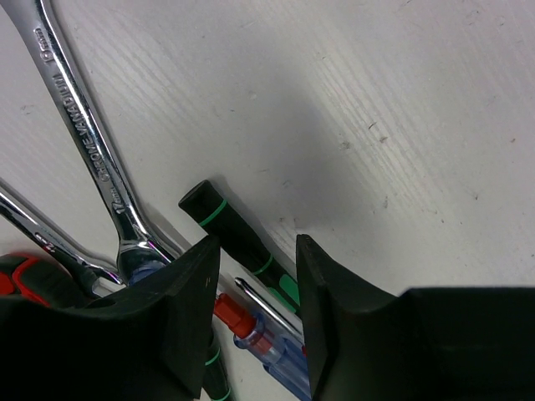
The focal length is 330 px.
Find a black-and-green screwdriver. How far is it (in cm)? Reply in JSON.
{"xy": [230, 230], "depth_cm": 15.1}
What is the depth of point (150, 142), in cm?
14.8
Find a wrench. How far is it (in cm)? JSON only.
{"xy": [84, 134], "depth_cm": 14.5}
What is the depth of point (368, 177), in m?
0.150
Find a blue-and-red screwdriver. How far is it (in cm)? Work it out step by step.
Position in the image: (250, 331)
Edge pixels: (256, 357), (280, 329)
Apparent span = √((280 − 256)² + (357 − 329)²) = 37 px
Actual span ≈ 2.0 cm
Distance from the camera = focal length × actual span ÷ apparent span = 330 × 2.0 ÷ 37 = 17.8 cm
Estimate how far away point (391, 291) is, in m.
0.172
